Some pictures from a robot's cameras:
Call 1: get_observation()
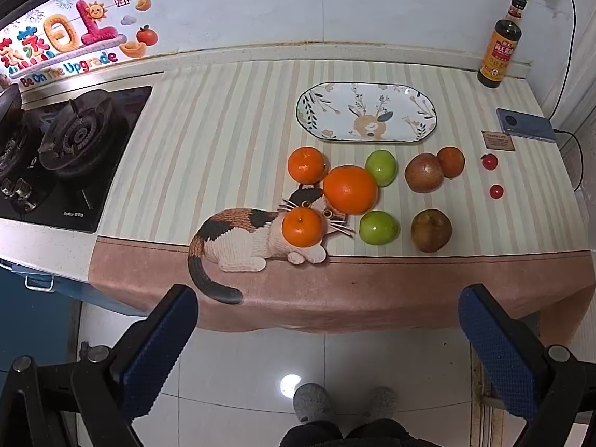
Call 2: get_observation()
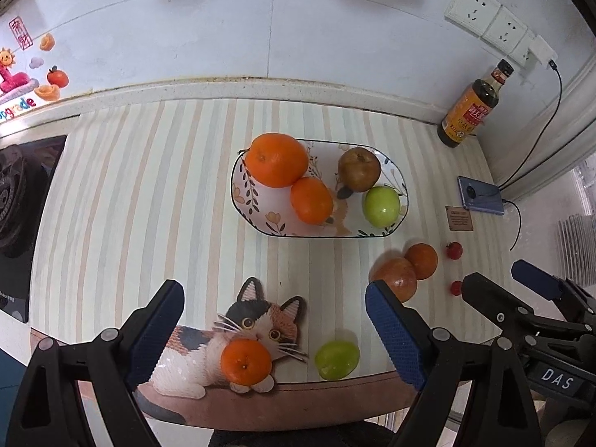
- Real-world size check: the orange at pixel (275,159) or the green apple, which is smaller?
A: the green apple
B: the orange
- A
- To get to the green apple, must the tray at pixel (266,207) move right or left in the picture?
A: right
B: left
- A
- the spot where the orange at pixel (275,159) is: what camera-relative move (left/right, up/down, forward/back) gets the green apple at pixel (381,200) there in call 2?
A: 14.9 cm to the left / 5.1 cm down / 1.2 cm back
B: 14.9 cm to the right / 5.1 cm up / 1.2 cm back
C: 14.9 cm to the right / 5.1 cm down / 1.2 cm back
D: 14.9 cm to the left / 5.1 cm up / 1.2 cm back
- D
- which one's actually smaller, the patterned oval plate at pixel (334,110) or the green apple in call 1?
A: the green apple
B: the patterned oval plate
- A
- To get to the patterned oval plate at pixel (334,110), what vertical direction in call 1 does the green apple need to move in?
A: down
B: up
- B
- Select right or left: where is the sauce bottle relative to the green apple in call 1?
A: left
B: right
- B
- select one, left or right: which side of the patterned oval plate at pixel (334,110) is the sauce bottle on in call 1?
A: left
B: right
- B
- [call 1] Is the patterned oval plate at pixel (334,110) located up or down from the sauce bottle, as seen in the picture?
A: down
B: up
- A
